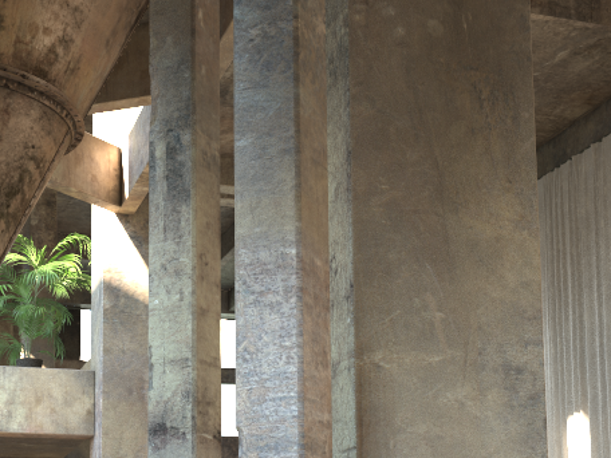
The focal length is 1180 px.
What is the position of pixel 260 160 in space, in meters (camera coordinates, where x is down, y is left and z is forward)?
(-0.29, 0.20, 5.29)

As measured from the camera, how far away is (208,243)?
707 cm

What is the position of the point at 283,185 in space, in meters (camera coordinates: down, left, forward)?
(-0.18, 0.10, 5.21)

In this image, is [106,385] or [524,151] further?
[106,385]

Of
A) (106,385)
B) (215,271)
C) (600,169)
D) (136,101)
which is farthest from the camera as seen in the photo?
(600,169)

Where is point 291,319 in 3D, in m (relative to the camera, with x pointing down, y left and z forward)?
(0.38, 0.06, 5.02)

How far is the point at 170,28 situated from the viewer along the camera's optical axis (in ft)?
24.3

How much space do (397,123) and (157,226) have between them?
1.63m

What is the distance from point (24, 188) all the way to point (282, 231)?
3445mm

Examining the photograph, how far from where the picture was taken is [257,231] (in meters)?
5.21

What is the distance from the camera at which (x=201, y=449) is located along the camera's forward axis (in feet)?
21.7

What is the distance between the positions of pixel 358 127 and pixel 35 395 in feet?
23.9

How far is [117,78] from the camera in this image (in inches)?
401

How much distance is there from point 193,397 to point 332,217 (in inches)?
51.8

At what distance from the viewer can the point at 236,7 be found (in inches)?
219

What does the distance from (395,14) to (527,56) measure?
79cm

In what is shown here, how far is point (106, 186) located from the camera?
12.6 meters

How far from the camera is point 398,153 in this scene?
6286mm

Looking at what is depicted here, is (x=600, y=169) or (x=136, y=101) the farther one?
(x=600, y=169)

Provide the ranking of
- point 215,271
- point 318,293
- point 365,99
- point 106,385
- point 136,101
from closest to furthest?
point 318,293 < point 365,99 < point 215,271 < point 136,101 < point 106,385

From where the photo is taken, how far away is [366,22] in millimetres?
6445

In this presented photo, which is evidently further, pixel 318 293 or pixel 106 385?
pixel 106 385

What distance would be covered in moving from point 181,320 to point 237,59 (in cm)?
189
